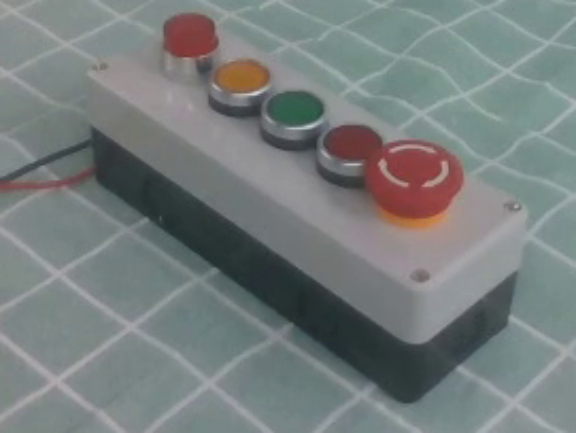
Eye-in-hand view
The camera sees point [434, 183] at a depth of 19.5 in.
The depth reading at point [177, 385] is 20.8 in.
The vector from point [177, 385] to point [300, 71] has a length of 8.8 in.
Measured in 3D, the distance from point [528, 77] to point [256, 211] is 9.1 in.
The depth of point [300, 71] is 27.2 in.
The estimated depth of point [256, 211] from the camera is 21.0 in.
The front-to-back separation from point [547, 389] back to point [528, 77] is 6.6 in.
